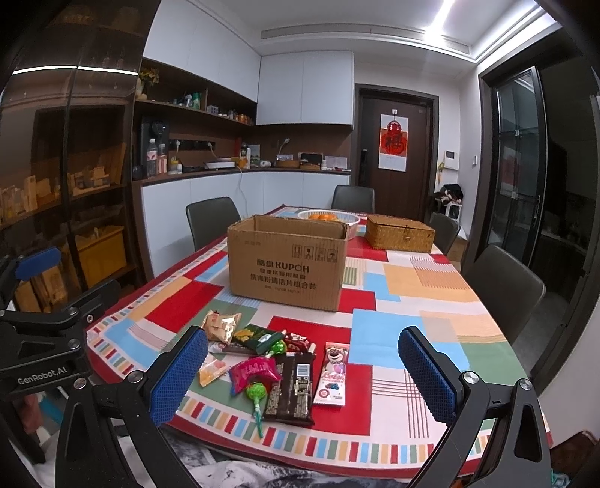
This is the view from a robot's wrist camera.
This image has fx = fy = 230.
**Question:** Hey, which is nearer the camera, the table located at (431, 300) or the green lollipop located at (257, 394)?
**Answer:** the green lollipop

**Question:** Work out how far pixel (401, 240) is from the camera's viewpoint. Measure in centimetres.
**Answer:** 80 centimetres

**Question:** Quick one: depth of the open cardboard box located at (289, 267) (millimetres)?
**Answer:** 431 millimetres

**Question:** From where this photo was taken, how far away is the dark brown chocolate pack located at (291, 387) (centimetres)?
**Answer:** 27 centimetres

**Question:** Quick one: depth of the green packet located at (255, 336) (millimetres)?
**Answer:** 336 millimetres

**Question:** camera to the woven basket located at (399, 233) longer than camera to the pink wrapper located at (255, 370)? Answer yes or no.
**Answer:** yes

